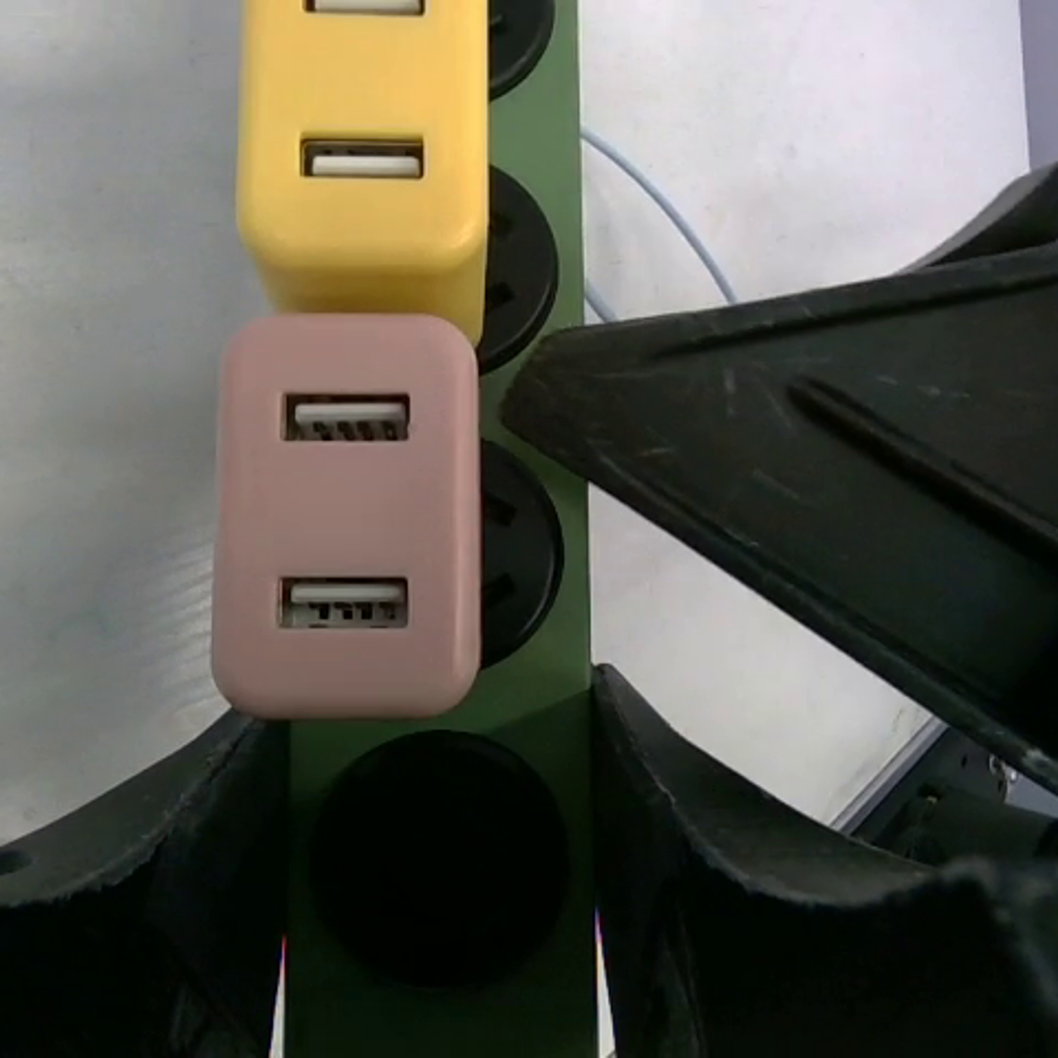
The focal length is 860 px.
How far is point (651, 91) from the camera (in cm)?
29.5
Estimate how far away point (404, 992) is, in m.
0.118
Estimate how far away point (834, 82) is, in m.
0.367
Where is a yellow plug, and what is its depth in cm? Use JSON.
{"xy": [364, 93], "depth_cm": 8.5}
